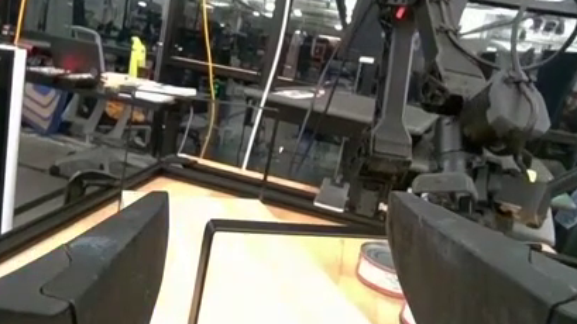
If I'm looking through this camera, how far away is pixel x=405, y=37, in millimeters? No need to be exact. Leave out the unit.
Answer: 743
What distance is pixel x=119, y=133 from the camera at, in millimeters? No need to be exact. Leave out the unit.
Answer: 3046
How far does the camera sit from pixel x=82, y=111, in millimeters? No need to be exact. Leave out the unit.
Answer: 3141
Hey, which is nearer the camera, pixel x=364, y=196 or pixel x=230, y=303?
Answer: pixel x=230, y=303
Is pixel x=158, y=200 nearer to the camera than pixel x=397, y=30, or the other way round?
Answer: pixel x=158, y=200
From pixel x=119, y=133, how far is pixel x=230, y=303, in millimeters? No need to be exact. Leave out the unit.
Answer: 2899
